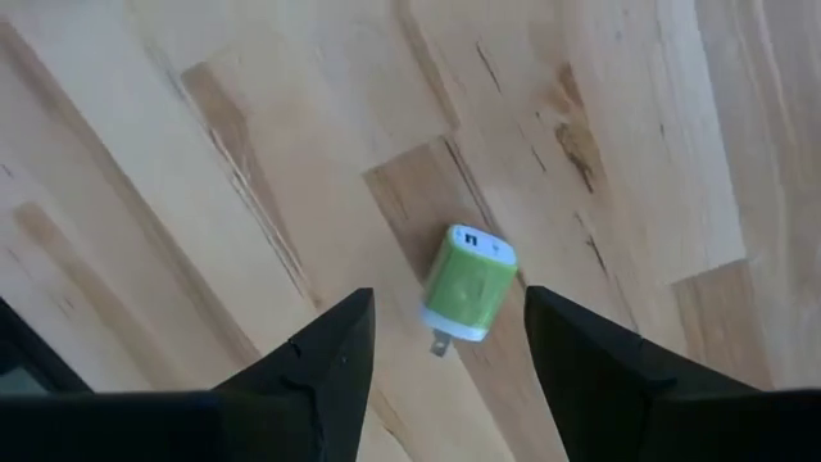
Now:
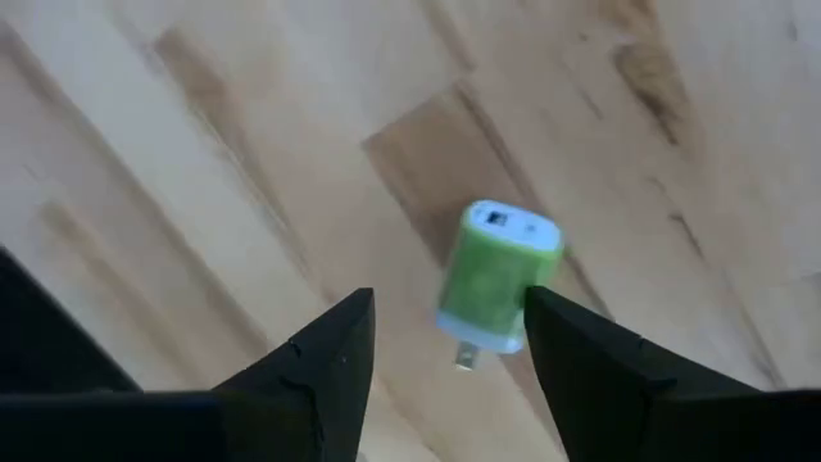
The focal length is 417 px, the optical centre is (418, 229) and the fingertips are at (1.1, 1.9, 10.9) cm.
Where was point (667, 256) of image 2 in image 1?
[583, 270]
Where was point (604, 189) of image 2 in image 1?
[544, 221]
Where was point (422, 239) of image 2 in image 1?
[404, 252]
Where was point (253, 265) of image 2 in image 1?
[245, 270]
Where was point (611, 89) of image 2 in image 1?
[554, 153]
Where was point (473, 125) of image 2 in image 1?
[454, 168]
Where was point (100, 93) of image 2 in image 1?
[113, 108]
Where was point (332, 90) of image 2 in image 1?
[342, 130]
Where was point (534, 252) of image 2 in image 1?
[501, 265]
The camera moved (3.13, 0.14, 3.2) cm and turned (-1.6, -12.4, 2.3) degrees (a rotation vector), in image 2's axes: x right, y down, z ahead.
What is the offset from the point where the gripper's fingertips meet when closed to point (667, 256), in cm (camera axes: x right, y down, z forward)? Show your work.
Same point in image 1: (583, 270)
Lens distortion: small
Without the rotation = (583, 270) rotated by (1.6, 12.4, -2.3) degrees = (700, 253)
Disparity in x = 700 - 667 = 33 px
Pixels from centre = 700 - 418 = 282 px
Depth = (focal length × move right - pixels from centre × move ahead) / disparity = (417 × 3.13 - 282 × 3.2) / 33 = (1305.21 - 902.4) / 33 = 402.81 / 33 = 12.2 cm
Right of the camera = (x - centre x) × depth / focal length = (667 - 418) × 12.2 / 417 = 7.3 cm
Down from the camera = (y - centre y) × depth / focal length = (256 - 229) × 12.2 / 417 = 0.8 cm
Offset = (right, down, depth) - fingertips = (7.3, 0.8, 12.2) - (1.1, 1.9, 10.9) = (6.2, -1.1, 1.3) cm
Would closing now pinch that exact spot? no
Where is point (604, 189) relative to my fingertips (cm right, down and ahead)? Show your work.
Same point in image 1: (544, 221)
Lens distortion: small
Without the rotation = (544, 221) rotated by (1.6, 12.4, -2.3) degrees = (651, 200)
Disparity in x = 651 - 604 = 47 px
Pixels from centre = 651 - 418 = 233 px
Depth = (focal length × move right - pixels from centre × move ahead) / disparity = (417 × 3.13 - 233 × 3.2) / 47 = (1305.21 - 745.6) / 47 = 559.61 / 47 = 11.9 cm
Right of the camera = (x - centre x) × depth / focal length = (604 - 418) × 11.9 / 417 = 5.3 cm
Down from the camera = (y - centre y) × depth / focal length = (189 - 229) × 11.9 / 417 = -1.1 cm
Offset = (right, down, depth) - fingertips = (5.3, -1.1, 11.9) - (1.1, 1.9, 10.9) = (4.2, -3.0, 1.0) cm
Would closing now pinch that exact spot? no
